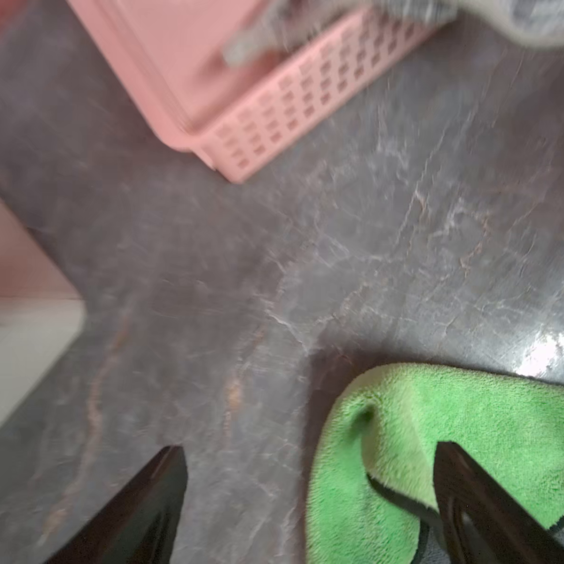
Question: To move the green cloth at column 540, row 433 farther from the frame's centre, would a left or right pan of the camera help?
Answer: Left.

Question: Is a left pan the correct fix for the green cloth at column 540, row 433 being off-centre?
Answer: No.

